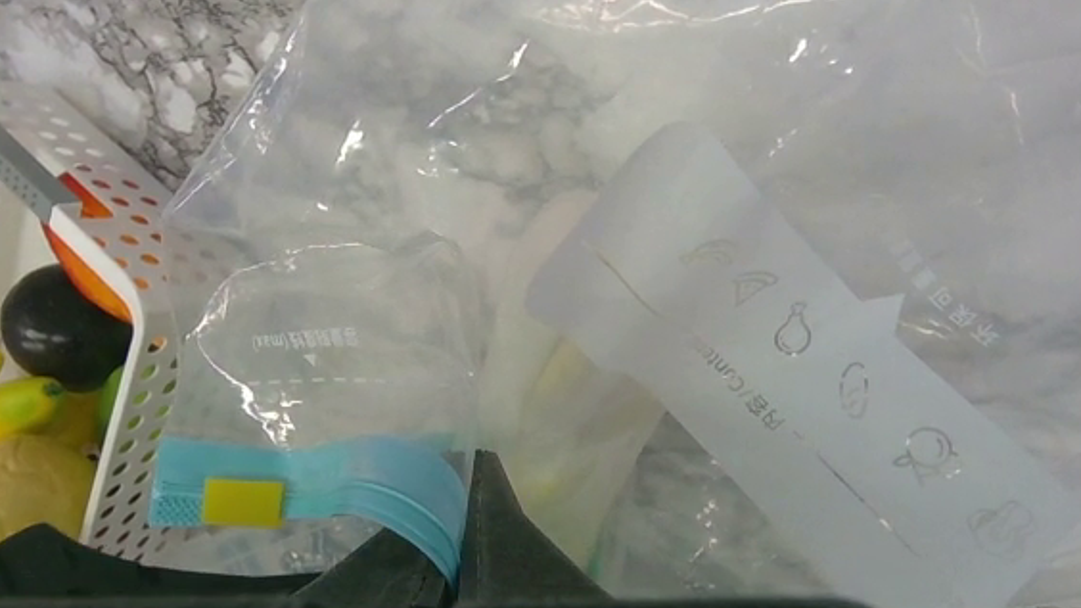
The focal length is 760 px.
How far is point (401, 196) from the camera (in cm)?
31.4
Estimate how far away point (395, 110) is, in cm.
30.8
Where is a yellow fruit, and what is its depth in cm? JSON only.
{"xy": [25, 480], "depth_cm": 33.4}
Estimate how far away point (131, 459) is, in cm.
33.5
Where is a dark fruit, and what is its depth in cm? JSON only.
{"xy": [60, 336], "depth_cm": 36.6}
